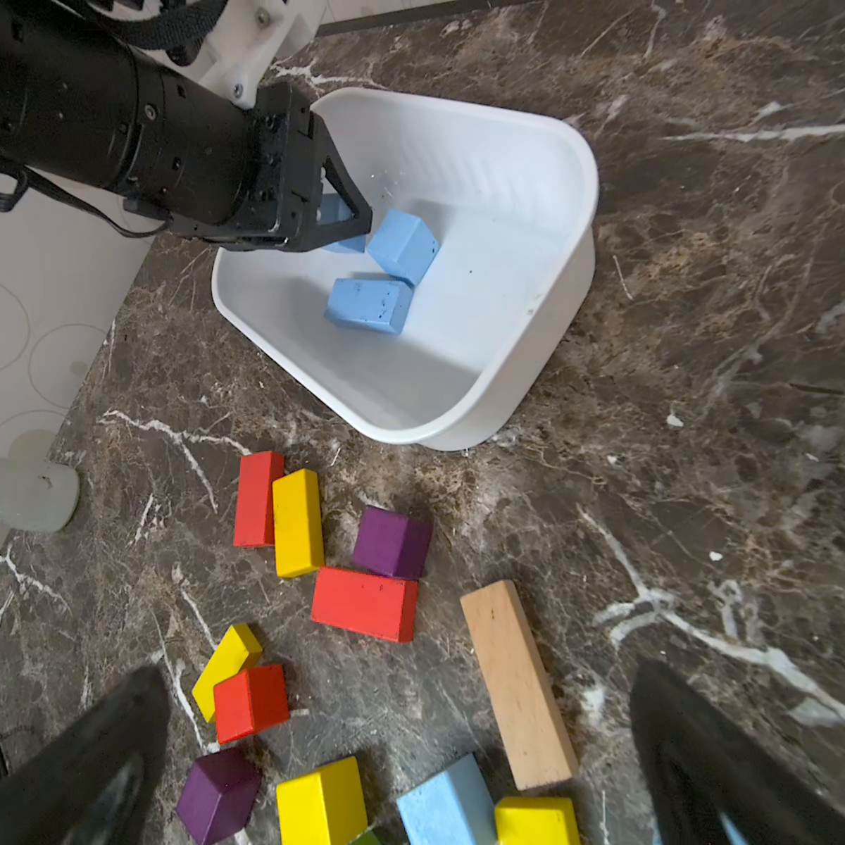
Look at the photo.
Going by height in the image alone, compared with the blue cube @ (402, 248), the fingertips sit lower.
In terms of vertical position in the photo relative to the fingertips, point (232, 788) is further down.
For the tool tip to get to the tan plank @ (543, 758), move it 60 millimetres right, 117 millimetres down and 55 millimetres forward.
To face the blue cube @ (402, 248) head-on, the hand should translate 1 millimetre right and 45 millimetres up.
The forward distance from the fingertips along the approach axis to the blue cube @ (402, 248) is 245 millimetres.
